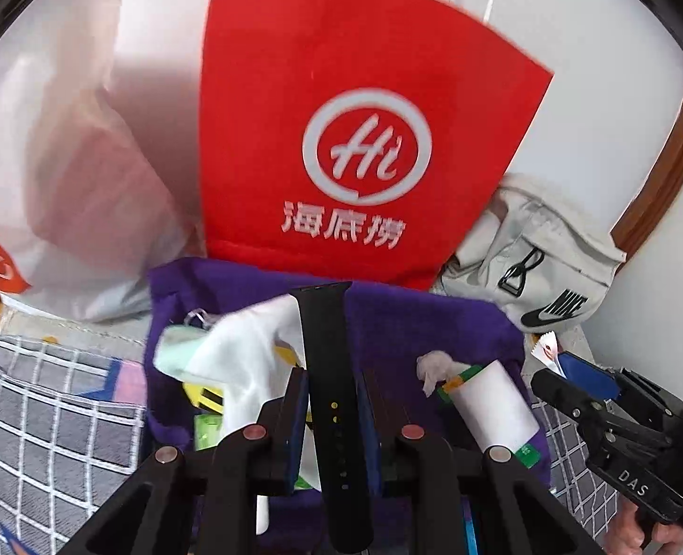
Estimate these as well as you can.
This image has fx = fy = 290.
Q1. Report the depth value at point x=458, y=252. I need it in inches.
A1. 11.4 in

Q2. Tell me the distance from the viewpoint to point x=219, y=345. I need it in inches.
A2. 5.2 in

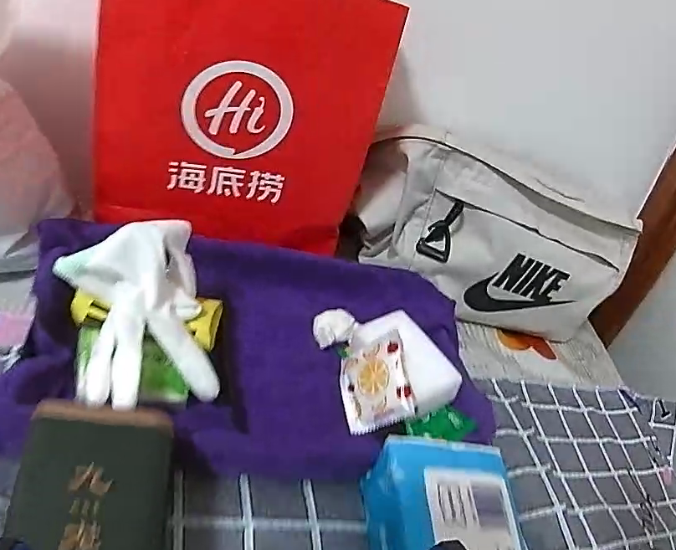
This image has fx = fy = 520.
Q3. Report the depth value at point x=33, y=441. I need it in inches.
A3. 8.4 in

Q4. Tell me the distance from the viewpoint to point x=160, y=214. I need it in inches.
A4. 17.0 in

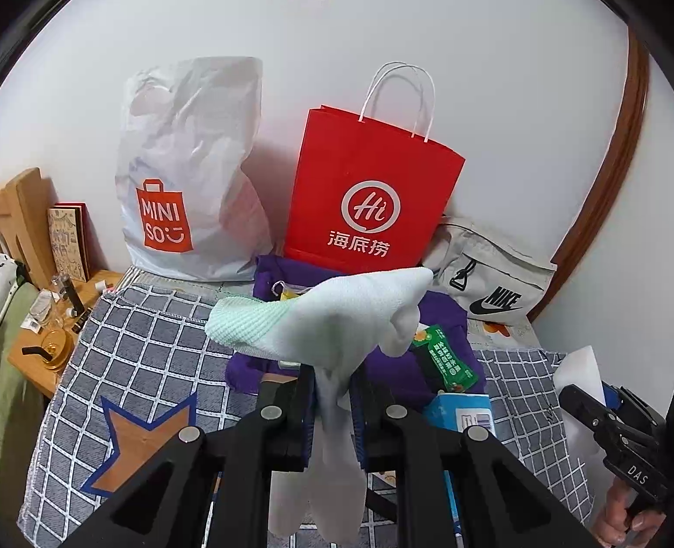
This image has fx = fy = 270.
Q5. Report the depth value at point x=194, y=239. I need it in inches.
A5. 11.9 in

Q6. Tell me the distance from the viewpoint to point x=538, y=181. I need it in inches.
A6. 18.0 in

